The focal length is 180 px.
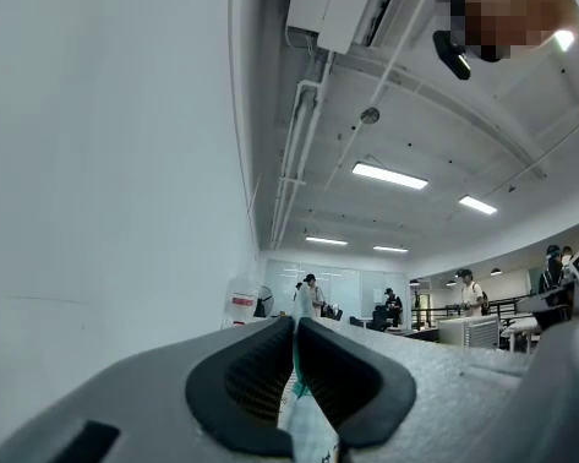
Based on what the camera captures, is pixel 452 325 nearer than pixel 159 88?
No

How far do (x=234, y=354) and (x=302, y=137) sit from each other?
2291 millimetres

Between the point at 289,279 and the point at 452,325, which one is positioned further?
the point at 289,279

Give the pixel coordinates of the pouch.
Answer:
(307, 431)

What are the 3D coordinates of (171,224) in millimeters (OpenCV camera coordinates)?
(-425, -22, 607)

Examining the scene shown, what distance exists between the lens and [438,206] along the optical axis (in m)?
4.011

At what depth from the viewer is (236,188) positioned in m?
1.534

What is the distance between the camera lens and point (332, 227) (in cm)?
564.3

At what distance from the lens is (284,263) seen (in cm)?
544.4

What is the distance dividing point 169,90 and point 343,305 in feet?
18.803

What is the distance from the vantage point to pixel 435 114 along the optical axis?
1.963 meters

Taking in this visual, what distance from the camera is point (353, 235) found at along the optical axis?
5696mm

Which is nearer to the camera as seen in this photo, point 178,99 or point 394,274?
point 178,99

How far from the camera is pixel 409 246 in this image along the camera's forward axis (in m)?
5.451

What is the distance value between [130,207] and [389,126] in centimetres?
320.7

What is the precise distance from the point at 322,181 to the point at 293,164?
1.658m

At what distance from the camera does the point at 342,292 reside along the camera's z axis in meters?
5.234

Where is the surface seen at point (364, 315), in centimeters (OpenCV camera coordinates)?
(221.7, 252.9, 503.1)
